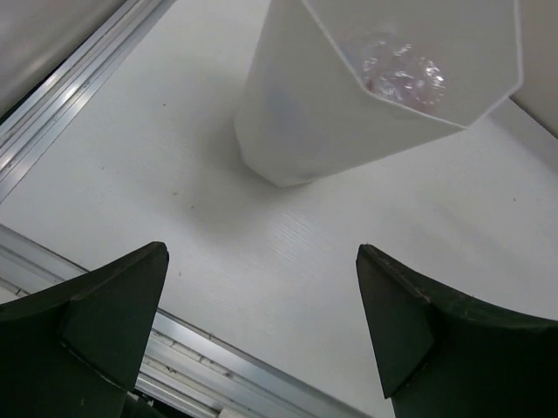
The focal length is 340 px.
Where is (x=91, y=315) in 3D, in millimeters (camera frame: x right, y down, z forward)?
(-48, 27, 90)

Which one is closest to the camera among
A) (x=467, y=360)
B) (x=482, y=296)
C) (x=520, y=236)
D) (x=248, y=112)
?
(x=467, y=360)

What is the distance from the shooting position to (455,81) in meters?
0.322

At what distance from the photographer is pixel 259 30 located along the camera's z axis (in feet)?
1.769

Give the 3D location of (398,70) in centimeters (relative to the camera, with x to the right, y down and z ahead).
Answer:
(13.6, -15.3, 36.6)

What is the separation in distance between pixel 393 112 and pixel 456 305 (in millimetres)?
180

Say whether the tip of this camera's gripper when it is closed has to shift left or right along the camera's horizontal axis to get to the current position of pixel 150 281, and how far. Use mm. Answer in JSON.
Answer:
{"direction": "left", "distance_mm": 42}

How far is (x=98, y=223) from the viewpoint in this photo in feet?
1.353

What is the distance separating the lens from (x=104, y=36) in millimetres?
463

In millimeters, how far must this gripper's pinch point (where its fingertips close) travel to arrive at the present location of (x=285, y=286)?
337

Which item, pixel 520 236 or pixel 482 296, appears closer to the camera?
pixel 482 296

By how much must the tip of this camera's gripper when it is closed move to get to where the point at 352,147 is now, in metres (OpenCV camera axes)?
(0.075, -0.073, 0.149)

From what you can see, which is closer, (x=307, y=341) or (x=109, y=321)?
(x=109, y=321)

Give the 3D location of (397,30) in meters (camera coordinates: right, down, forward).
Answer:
(0.133, -0.193, 0.361)

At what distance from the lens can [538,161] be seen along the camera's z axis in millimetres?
702

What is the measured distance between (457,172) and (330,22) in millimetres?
401

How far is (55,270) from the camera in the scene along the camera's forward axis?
392mm

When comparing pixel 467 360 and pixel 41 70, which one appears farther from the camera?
pixel 41 70

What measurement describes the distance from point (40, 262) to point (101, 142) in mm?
160

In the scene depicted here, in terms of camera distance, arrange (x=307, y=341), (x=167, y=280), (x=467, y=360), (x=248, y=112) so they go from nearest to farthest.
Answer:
(x=467, y=360), (x=248, y=112), (x=167, y=280), (x=307, y=341)

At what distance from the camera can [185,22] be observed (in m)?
0.500

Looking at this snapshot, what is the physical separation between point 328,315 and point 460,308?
430 millimetres

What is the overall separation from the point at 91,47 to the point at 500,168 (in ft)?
2.398

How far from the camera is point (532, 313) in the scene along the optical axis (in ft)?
2.027

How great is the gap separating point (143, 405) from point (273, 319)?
0.201 meters

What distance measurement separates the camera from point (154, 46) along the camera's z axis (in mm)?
478

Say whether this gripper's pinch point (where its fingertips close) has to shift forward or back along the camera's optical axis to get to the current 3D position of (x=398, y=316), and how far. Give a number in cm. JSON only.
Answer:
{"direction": "back", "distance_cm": 4.9}
